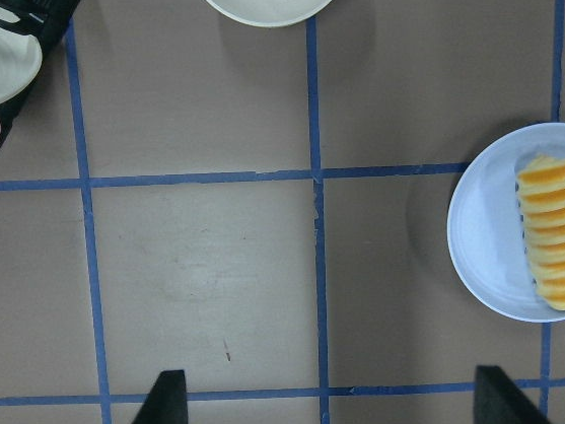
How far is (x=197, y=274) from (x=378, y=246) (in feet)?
0.64

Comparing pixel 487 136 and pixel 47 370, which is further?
pixel 47 370

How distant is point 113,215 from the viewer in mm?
491

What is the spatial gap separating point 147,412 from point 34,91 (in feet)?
1.47

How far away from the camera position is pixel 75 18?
46.2 centimetres

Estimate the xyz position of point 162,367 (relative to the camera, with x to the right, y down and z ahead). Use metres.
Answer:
(-0.130, 0.170, 0.516)

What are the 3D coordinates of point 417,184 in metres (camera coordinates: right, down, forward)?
(0.139, -0.029, 0.479)

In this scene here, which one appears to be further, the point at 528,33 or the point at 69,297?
the point at 69,297

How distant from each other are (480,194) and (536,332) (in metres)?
0.17

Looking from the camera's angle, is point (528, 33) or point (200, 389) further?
point (200, 389)

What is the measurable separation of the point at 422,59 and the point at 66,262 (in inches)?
16.59

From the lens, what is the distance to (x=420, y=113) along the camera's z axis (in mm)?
468

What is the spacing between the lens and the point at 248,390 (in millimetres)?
518

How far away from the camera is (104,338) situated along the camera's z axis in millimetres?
513

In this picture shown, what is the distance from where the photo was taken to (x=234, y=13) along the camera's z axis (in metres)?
0.43

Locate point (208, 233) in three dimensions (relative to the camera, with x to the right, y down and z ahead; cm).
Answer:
(-7.7, 2.3, 49.2)

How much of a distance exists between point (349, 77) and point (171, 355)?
348mm

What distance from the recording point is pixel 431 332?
0.50 m

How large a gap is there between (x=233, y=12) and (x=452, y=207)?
284 mm

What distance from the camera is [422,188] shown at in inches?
18.89

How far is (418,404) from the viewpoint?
516 millimetres
